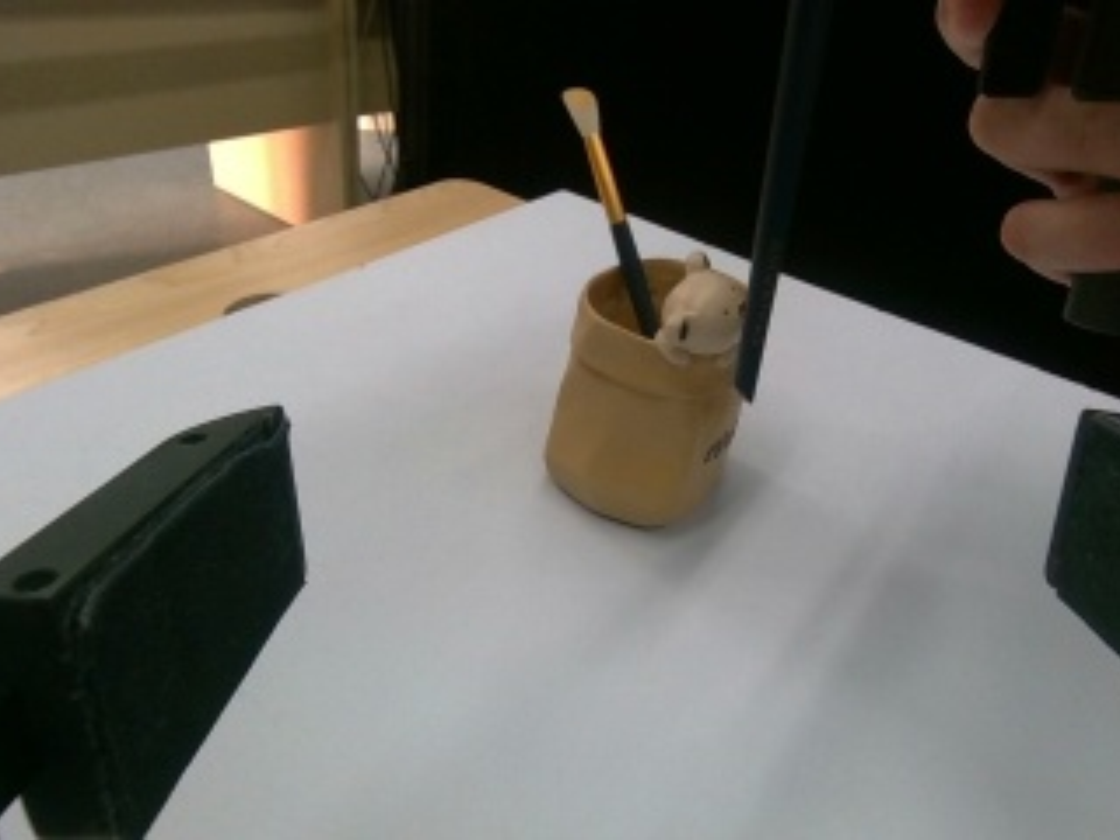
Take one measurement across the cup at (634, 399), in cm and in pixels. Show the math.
Physical span ≈ 6.7 cm
Edges: (563, 383), (737, 423)
Span in the image = √((737 − 563)² + (423 − 383)²) = 179 px
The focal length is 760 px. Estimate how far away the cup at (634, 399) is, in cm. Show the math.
Distance = focal length × physical span ÷ span in the image = 760 × 6.7 ÷ 179 = 28.4 cm
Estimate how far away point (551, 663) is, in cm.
23.5
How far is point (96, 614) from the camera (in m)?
0.06
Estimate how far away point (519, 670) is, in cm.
23.2
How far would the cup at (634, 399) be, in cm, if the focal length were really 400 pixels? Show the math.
Distance = focal length × physical span ÷ span in the image = 400 × 6.7 ÷ 179 = 15.0 cm
